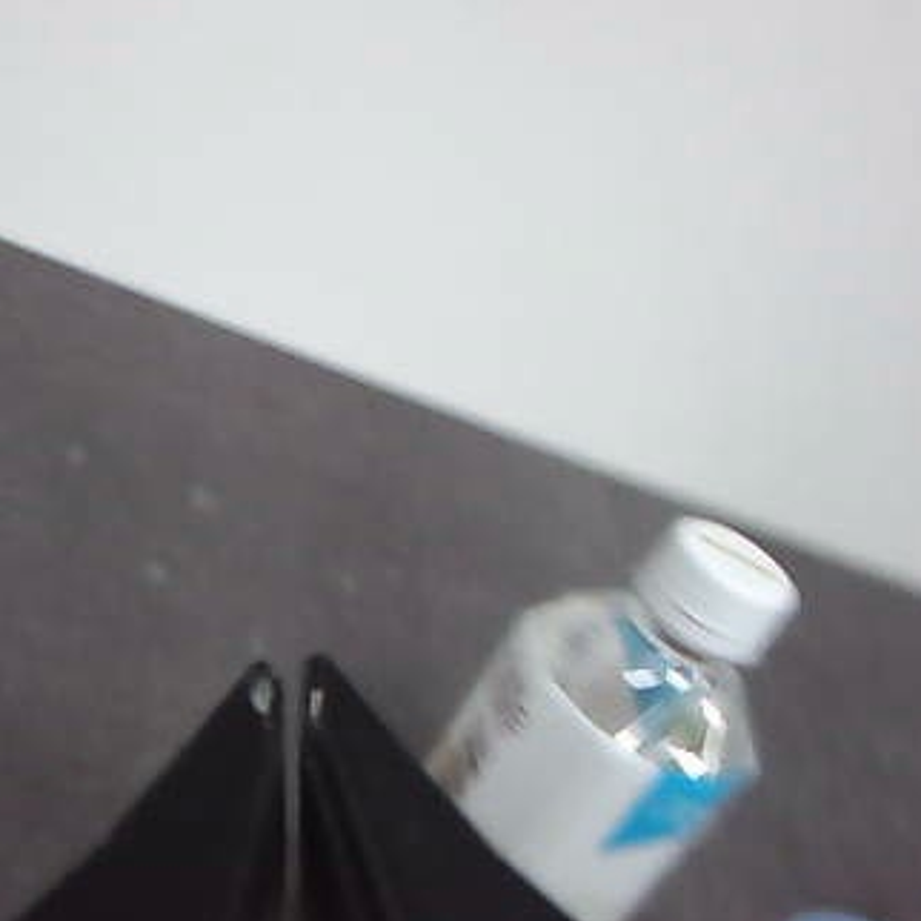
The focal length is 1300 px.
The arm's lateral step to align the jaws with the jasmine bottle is 7.1 centimeters to the right.
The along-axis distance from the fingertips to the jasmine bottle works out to 13.9 centimeters.
